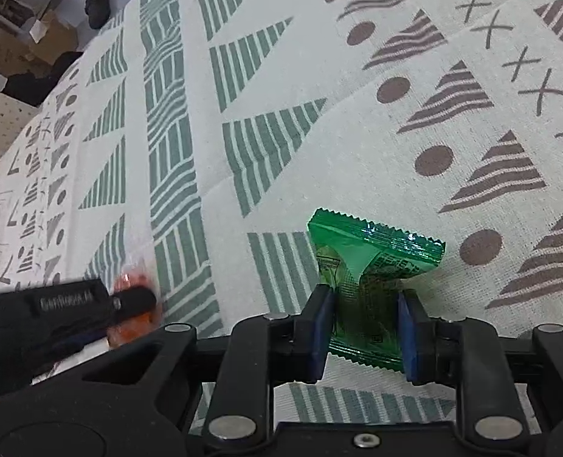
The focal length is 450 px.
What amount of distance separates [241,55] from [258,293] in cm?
16.5

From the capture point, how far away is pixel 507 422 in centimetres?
5.6

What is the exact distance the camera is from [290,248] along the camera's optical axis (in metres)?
0.225

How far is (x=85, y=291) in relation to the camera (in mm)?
181

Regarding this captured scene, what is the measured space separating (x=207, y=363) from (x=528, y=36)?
0.191 metres

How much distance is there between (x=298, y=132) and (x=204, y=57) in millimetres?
131

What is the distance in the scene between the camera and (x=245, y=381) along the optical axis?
0.243ft

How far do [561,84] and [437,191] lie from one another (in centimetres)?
7.3

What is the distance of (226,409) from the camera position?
0.217 ft

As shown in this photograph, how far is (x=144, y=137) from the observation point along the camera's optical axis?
34.7 centimetres

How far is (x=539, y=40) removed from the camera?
169 mm

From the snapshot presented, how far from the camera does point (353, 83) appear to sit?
229mm

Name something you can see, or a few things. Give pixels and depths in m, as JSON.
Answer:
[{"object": "green snack packet", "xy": [373, 268], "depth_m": 0.132}]

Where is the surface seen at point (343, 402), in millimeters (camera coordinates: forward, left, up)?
(181, -24, -74)

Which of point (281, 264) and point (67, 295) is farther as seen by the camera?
point (281, 264)

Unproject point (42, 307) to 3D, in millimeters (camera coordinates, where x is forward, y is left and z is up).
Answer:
(160, 95, -32)

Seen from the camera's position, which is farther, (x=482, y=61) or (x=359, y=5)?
(x=359, y=5)

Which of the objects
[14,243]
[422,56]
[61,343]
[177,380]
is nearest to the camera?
[177,380]
